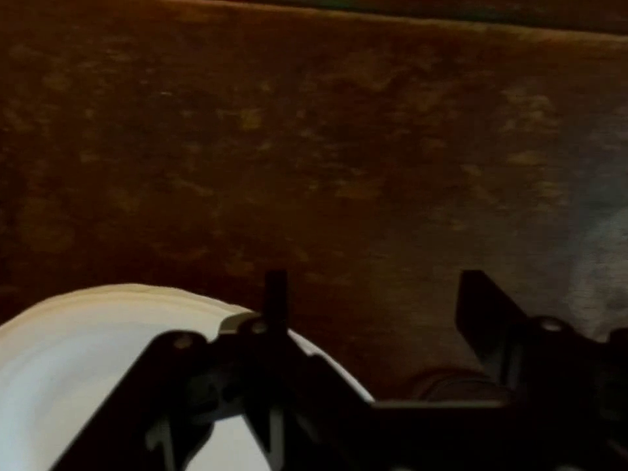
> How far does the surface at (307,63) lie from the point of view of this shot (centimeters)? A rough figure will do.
about 22 cm
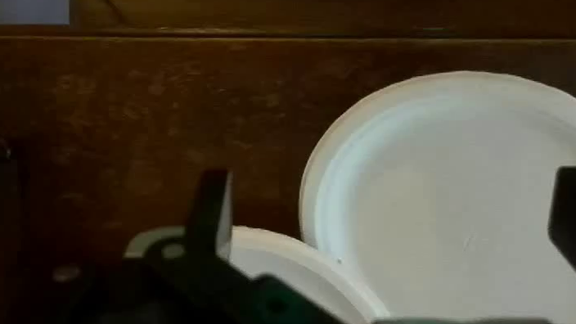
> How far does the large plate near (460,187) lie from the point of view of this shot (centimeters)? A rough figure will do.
about 44 cm
